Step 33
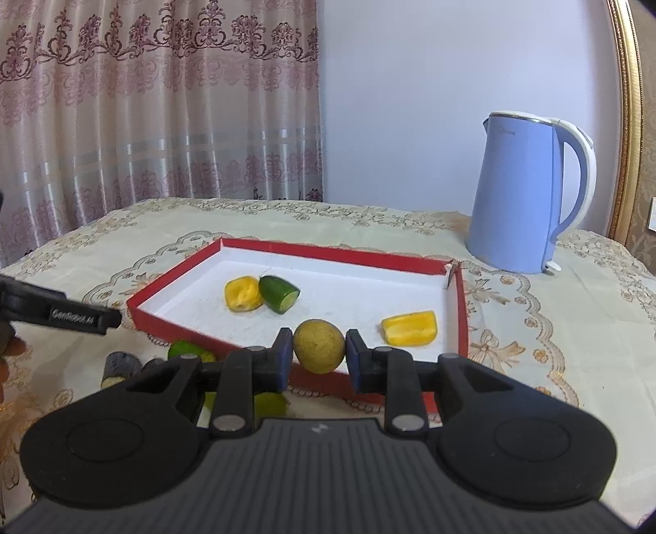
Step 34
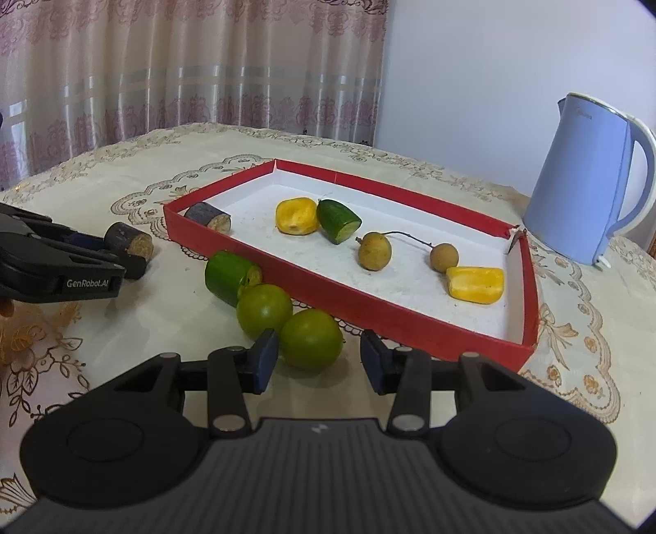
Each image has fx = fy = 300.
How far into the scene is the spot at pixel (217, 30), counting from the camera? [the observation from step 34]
It's roughly 29.8 in from the lens.

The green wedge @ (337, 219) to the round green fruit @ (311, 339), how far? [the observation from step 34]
I get 5.3 in.

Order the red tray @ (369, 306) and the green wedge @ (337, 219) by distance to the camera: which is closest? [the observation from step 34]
The red tray.

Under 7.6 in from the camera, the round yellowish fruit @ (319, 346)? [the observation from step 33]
yes

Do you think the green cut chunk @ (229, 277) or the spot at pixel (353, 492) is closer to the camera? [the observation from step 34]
It's the spot at pixel (353, 492).

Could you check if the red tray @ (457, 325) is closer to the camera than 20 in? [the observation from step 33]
yes

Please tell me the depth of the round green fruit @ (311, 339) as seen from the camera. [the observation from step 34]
Roughly 6.2 in from the viewpoint.

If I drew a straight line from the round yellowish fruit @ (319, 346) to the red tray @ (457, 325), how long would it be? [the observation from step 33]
Straight line: 7.0 in.

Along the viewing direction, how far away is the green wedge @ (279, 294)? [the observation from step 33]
Its depth is about 11.7 in.

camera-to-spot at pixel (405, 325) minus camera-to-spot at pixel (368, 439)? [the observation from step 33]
My estimate is 8.1 in.

